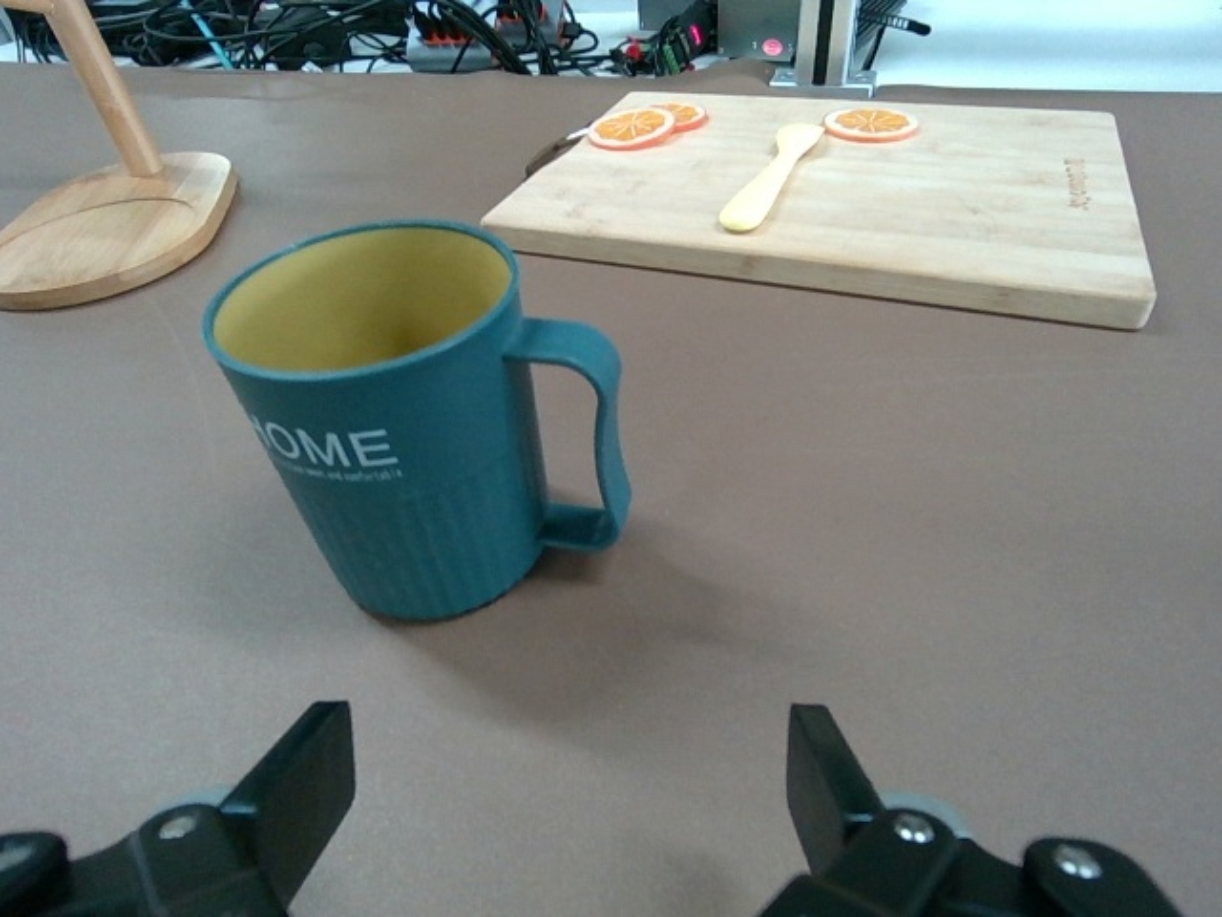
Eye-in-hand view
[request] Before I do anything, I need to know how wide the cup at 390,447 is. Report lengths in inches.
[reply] 3.6 in
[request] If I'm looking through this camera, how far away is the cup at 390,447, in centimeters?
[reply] 18.3 cm
